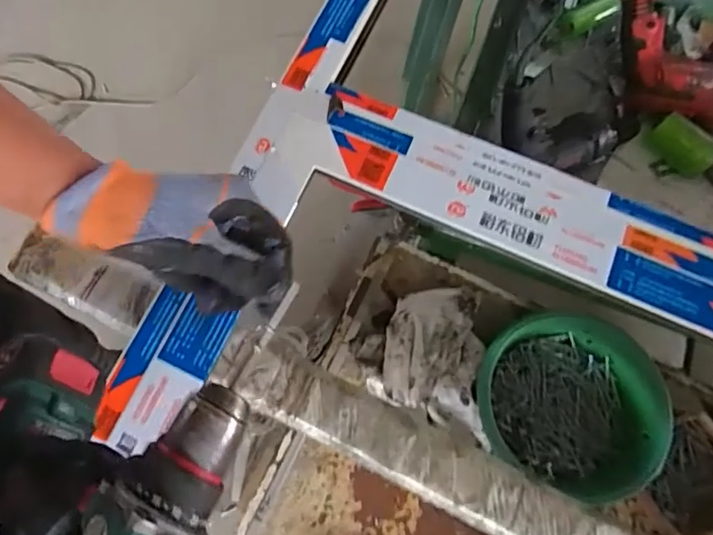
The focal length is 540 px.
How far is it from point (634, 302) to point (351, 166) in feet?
0.937

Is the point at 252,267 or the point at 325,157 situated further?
the point at 325,157

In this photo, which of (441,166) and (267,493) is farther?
(267,493)

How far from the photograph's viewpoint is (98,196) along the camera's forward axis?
28.9cm

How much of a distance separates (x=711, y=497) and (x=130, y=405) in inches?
28.40

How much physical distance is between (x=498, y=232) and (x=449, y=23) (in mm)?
634

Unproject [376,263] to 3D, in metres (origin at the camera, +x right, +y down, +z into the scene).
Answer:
(0.027, -0.007, 0.805)

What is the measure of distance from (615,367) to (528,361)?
10.7 cm

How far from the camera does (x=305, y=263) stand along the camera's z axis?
4.775 ft

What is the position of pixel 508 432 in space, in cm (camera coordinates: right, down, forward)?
(19.7, 21.4, 75.5)

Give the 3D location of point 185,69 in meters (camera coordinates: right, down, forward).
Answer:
(-0.767, -0.892, 2.310)

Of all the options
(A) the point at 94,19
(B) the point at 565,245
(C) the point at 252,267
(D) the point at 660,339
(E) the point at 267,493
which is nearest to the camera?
(C) the point at 252,267

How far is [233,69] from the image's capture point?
2342 millimetres

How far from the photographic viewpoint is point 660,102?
31.68 inches

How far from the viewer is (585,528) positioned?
53.0 cm

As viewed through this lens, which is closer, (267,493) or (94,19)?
(267,493)

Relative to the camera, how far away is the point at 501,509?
52.6 centimetres

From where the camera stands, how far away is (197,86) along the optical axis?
2338 millimetres

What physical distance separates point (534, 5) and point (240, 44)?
176.6 centimetres

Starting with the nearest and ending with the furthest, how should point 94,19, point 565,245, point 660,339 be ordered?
point 565,245 < point 660,339 < point 94,19

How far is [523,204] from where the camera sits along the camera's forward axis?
1.753 feet

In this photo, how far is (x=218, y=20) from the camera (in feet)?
7.573

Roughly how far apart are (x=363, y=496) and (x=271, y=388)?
28.8 centimetres
